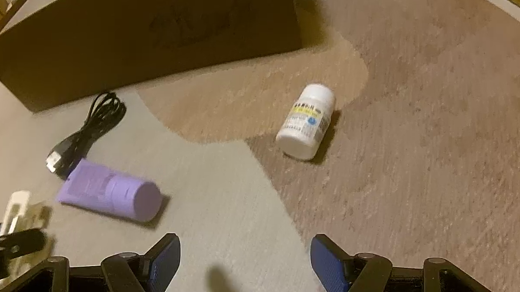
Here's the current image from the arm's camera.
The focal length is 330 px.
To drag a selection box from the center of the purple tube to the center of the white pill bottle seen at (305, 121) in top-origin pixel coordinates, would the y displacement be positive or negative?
negative

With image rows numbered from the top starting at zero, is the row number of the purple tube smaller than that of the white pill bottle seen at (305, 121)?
no

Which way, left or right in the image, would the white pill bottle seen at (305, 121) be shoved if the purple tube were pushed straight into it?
right

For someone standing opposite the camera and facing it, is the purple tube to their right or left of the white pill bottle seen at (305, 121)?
right

